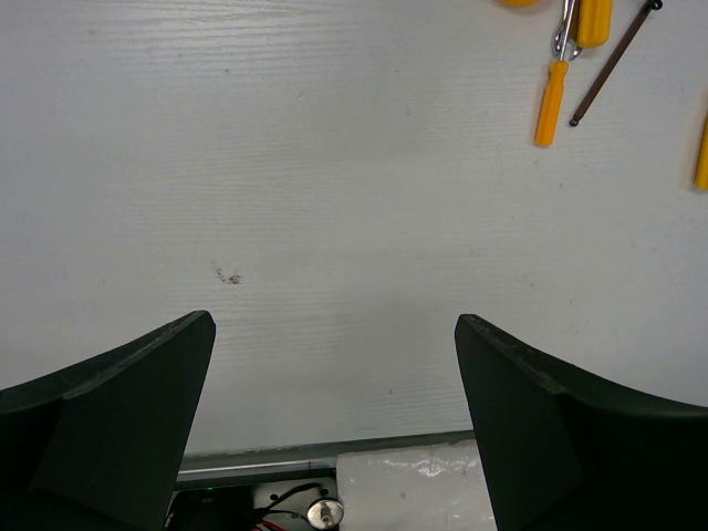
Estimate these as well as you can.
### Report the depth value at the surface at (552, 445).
~8.0 cm

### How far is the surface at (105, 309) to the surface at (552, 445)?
~28.9 cm

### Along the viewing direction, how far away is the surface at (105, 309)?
~28.7 cm

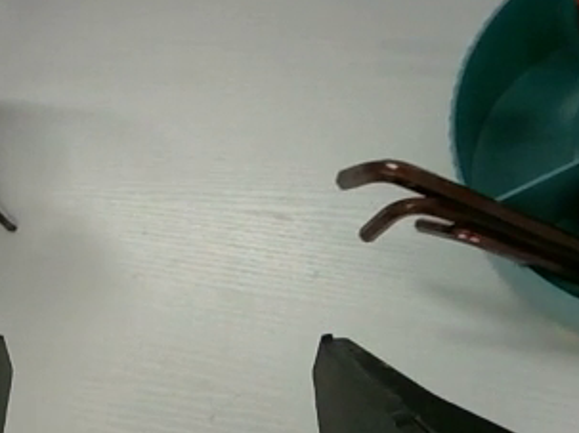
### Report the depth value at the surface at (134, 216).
~42.4 cm

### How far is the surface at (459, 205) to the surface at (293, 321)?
~14.1 cm

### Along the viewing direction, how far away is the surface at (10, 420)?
~40.6 cm

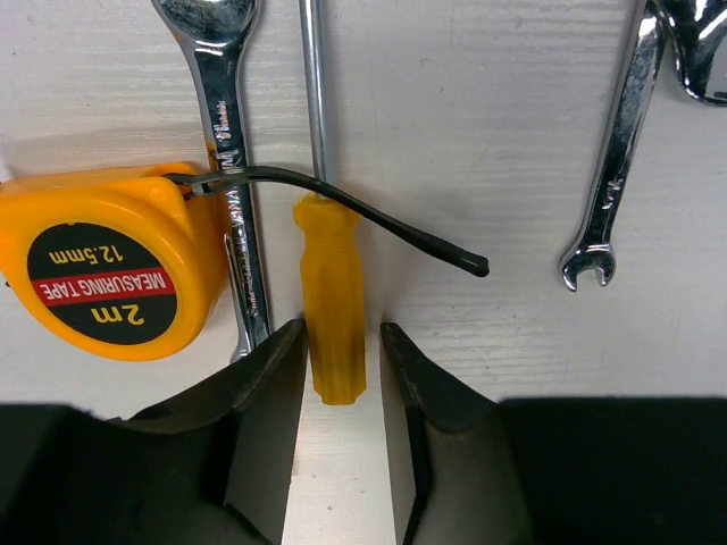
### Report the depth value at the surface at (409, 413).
~7.2 cm

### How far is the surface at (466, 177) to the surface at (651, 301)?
~7.6 cm

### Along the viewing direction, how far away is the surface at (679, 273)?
~13.5 cm

